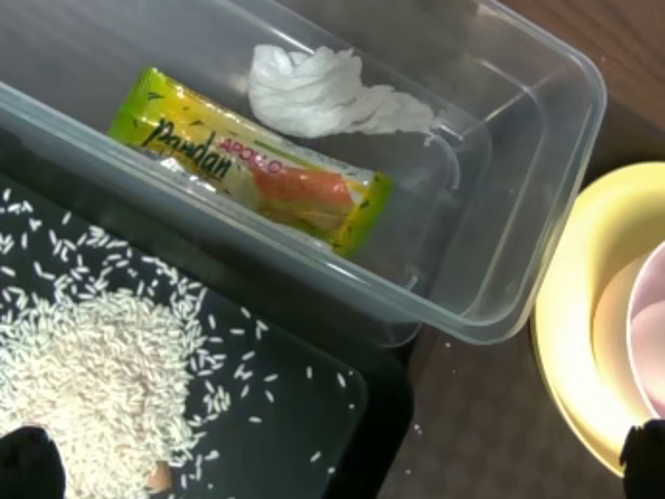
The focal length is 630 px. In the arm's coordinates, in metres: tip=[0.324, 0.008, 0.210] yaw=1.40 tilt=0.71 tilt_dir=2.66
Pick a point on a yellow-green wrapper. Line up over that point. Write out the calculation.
Yellow-green wrapper: at (319, 195)
Going straight down, the gripper lands at: (218, 397)
Gap right in the image ≈ 0.042 m
Gap up in the image ≈ 0.099 m
Image right, in the arm's axes = (cos(yaw), sin(yaw)) = (cos(1.40), sin(1.40)) = (0.170, 0.985)
Image up, in the arm's axes = (-sin(yaw), cos(yaw)) = (-0.985, 0.170)
Move = gap right · image right + gap up · image up = 0.042 · (0.170, 0.985) + 0.099 · (-0.985, 0.170) = (-0.090, 0.058) m
New position = tip + move = (0.324, 0.008) + (-0.090, 0.058) = (0.234, 0.066) m
Length of the move = √((-0.090)² + 0.058²) = 0.107 m
Lined up to begin with (within 0.02 m)? 0.107 ≥ 0.02, so no
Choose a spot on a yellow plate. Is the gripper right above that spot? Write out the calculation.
Yellow plate: at (648, 199)
Going straight down, the gripper lands at: (218, 397)
Gap right in the image ≈ 0.241 m
Gap up in the image ≈ 0.115 m
Image right, in the arm's axes = (cos(yaw), sin(yaw)) = (cos(1.40), sin(1.40)) = (0.170, 0.985)
Image up, in the arm's axes = (-sin(yaw), cos(yaw)) = (-0.985, 0.170)
Move = gap right · image right + gap up · image up = 0.241 · (0.170, 0.985) + 0.115 · (-0.985, 0.170) = (-0.072, 0.257) m
New position = tip + move = (0.324, 0.008) + (-0.072, 0.257) = (0.252, 0.265) m
Length of the move = √((-0.072)² + 0.257²) = 0.267 m
Lined up (within 0.02 m)? 0.267 ≥ 0.02, so no
